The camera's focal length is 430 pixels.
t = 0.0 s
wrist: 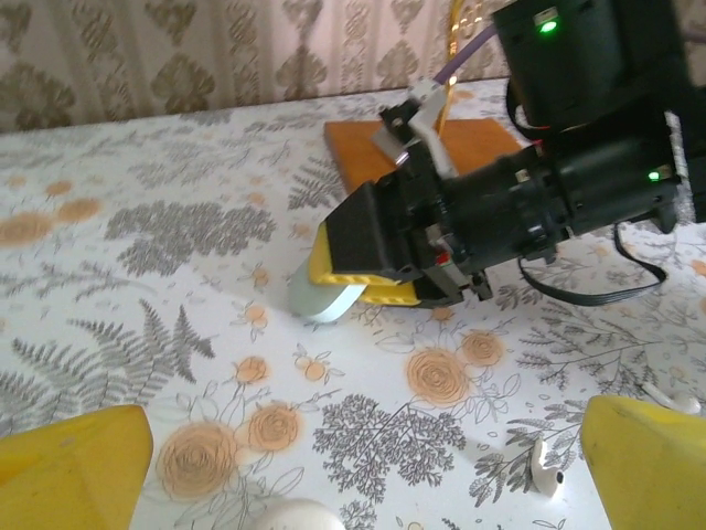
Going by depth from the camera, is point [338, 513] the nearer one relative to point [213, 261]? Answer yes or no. Yes
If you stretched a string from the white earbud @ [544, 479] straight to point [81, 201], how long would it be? About 393 millimetres
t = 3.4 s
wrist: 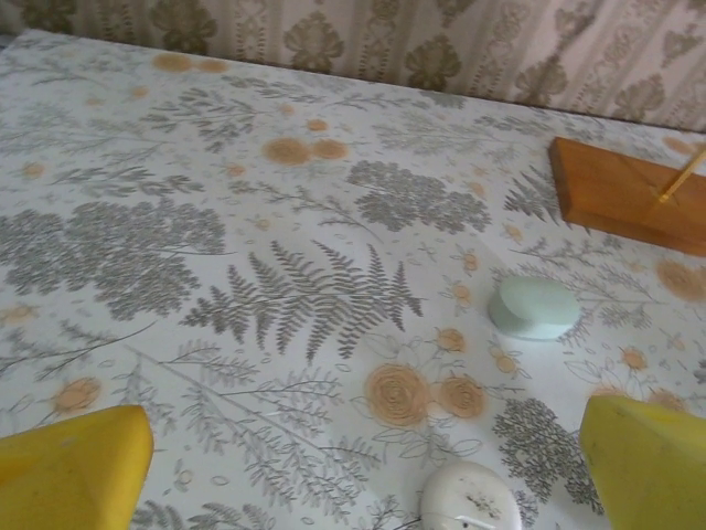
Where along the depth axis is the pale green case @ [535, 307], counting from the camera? About 290 millimetres
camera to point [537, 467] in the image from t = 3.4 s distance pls About 245 millimetres
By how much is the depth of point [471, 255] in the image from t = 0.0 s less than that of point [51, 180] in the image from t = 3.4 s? 83 millimetres
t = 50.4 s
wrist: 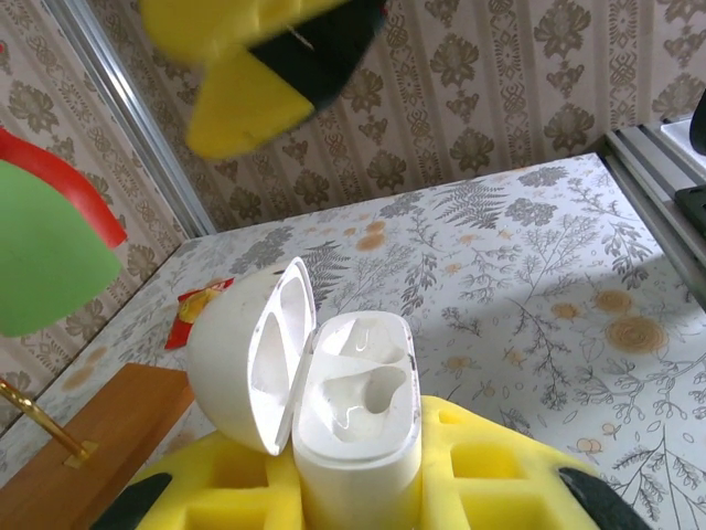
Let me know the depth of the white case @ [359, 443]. About 62 millimetres
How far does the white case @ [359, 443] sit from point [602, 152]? About 699 millimetres
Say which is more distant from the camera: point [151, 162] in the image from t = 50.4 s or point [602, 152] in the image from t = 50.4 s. Point [151, 162] in the image from t = 50.4 s
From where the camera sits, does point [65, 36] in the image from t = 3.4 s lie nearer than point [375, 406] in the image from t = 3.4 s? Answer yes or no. No
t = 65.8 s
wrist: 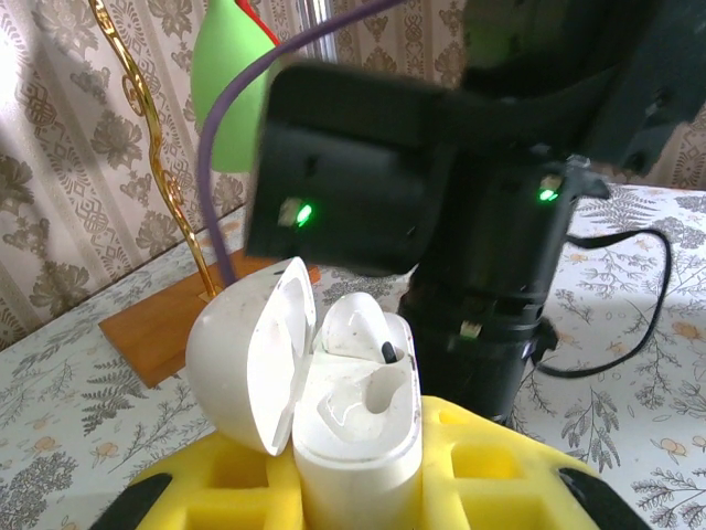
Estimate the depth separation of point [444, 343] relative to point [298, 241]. About 32 millimetres
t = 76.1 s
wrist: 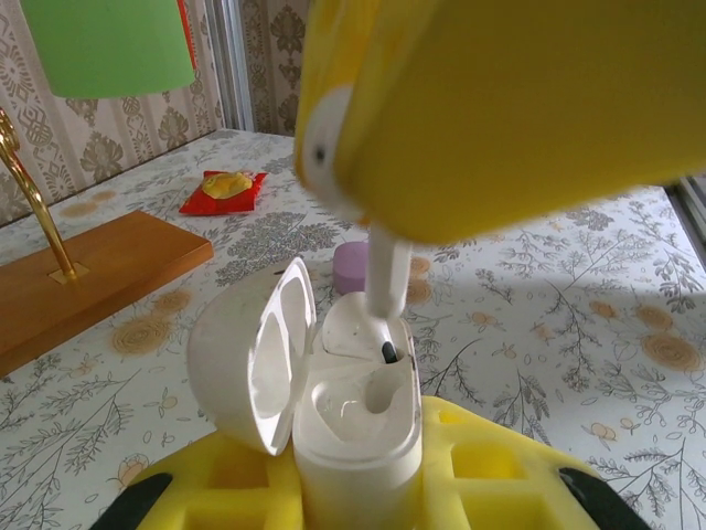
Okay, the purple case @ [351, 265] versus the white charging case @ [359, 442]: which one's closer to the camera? The white charging case
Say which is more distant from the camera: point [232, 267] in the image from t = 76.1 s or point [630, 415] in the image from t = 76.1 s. Point [232, 267] in the image from t = 76.1 s
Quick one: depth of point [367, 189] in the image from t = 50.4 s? About 749 millimetres
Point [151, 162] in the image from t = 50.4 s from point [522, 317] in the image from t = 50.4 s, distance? About 684 millimetres
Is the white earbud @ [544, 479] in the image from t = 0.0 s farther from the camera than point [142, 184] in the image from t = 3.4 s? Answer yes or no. No
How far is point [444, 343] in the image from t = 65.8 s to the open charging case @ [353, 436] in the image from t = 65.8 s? About 108 millimetres
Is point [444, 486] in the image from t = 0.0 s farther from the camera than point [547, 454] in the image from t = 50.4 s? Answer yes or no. Yes
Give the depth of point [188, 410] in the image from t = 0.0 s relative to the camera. About 242 millimetres
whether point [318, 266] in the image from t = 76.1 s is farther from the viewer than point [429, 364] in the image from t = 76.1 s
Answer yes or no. Yes
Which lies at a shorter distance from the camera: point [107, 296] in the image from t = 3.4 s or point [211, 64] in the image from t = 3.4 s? Point [107, 296] in the image from t = 3.4 s
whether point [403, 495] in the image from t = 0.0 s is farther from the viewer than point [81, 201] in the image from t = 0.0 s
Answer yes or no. No
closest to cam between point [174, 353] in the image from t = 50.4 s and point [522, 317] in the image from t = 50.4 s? Point [522, 317] in the image from t = 50.4 s
